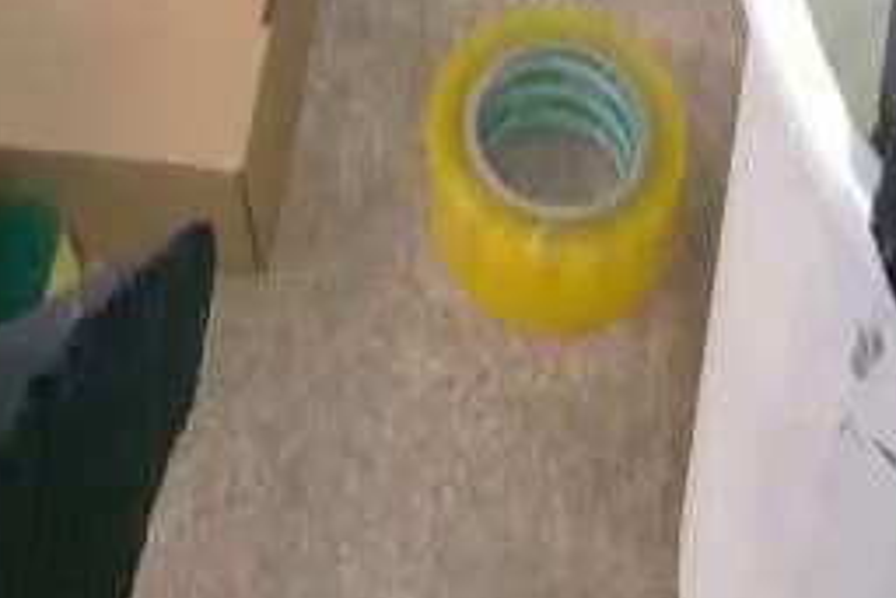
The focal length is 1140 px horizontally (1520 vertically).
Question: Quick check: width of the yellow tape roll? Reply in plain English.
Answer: Side to side, the width of the yellow tape roll is about 116 millimetres.

